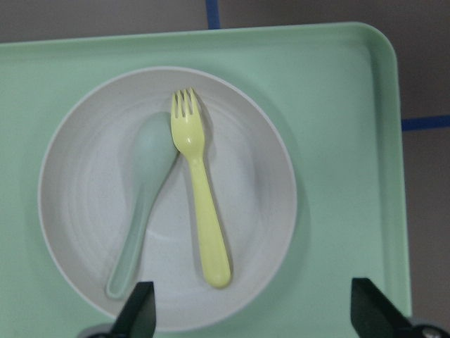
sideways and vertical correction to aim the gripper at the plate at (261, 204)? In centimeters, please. 1.7 centimeters right / 1.8 centimeters up
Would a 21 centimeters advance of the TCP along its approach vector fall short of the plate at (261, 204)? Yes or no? no
